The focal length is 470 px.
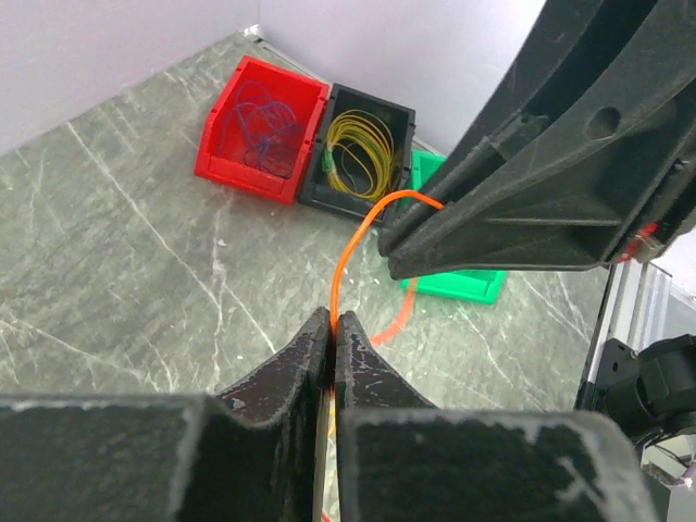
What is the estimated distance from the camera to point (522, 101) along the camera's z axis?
148 mm

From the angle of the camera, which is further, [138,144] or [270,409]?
[138,144]

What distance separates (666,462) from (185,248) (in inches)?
23.92

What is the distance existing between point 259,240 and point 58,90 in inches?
11.49

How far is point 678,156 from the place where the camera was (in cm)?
13.5

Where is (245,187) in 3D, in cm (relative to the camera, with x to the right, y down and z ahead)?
(-12.3, -8.8, 56.4)

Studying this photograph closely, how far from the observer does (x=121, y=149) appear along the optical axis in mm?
581

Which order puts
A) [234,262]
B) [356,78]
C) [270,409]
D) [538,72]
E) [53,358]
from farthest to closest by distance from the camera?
[356,78] → [234,262] → [53,358] → [538,72] → [270,409]

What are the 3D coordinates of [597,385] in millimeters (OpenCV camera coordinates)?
(309, 154, 571)

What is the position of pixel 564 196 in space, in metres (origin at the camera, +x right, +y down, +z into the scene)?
(0.072, -0.021, 0.154)

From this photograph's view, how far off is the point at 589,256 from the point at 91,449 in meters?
0.175

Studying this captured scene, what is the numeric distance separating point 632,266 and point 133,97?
2.527 ft

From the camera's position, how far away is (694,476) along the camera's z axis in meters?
0.537

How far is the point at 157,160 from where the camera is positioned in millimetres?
587

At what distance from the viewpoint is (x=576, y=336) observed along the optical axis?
0.614 metres

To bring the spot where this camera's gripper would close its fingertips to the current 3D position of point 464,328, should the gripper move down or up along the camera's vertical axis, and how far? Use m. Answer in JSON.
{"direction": "down", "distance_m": 0.065}

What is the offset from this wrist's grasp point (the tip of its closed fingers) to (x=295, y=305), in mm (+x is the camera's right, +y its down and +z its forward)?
(-55, 31, 379)

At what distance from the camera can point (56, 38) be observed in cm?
51.1

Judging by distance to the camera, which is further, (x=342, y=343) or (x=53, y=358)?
(x=53, y=358)

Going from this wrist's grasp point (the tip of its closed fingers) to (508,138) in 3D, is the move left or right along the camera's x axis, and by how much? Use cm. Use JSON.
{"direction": "right", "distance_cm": 5.6}

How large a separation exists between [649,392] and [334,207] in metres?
0.400

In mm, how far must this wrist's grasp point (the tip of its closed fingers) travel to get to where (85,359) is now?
384

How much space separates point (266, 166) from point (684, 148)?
53.4 cm

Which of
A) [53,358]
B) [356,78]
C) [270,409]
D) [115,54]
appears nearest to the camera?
[270,409]

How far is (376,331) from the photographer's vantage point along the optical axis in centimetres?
53.7

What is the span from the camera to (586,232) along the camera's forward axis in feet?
0.556
